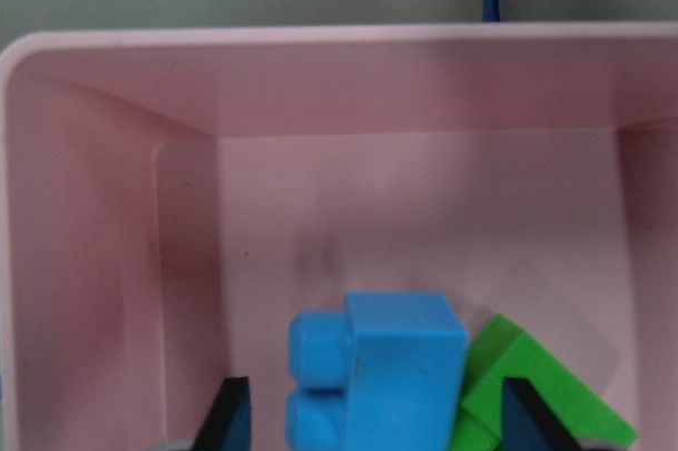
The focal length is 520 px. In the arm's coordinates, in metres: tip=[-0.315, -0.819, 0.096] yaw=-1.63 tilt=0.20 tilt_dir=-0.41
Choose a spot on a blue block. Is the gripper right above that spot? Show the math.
Blue block: at (377, 367)
Spot straight below the gripper: (381, 393)
Error right in the picture ≈ -0.001 m
Error up in the picture ≈ 0.008 m
Picture right, in the arm's axes = (cos(yaw), sin(yaw)) = (cos(-1.63), sin(-1.63)) = (-0.059, -0.998)
Picture up, in the arm's axes = (-sin(yaw), cos(yaw)) = (0.998, -0.059)
Move = error right × picture right + error up × picture up = -0.001 × (-0.059, -0.998) + 0.008 × (0.998, -0.059) = (0.008, 0.001) m
New position = tip + move = (-0.315, -0.819) + (0.008, 0.001) = (-0.307, -0.818) m
Length of the move = √(0.008² + 0.001²) = 0.008 m
Lined up (within 0.02 m)? 0.008 < 0.02, so yes
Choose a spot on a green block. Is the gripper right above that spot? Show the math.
Green block: at (503, 351)
Spot straight below the gripper: (381, 393)
Error right in the picture ≈ 0.054 m
Error up in the picture ≈ 0.003 m
Picture right, in the arm's axes = (cos(yaw), sin(yaw)) = (cos(-1.63), sin(-1.63)) = (-0.059, -0.998)
Picture up, in the arm's axes = (-sin(yaw), cos(yaw)) = (0.998, -0.059)
Move = error right × picture right + error up × picture up = 0.054 × (-0.059, -0.998) + 0.003 × (0.998, -0.059) = (0.000, -0.054) m
New position = tip + move = (-0.315, -0.819) + (0.000, -0.054) = (-0.315, -0.873) m
Length of the move = √(0.000² + (-0.054)²) = 0.054 m
Lined up (within 0.02 m)? 0.054 ≥ 0.02, so no
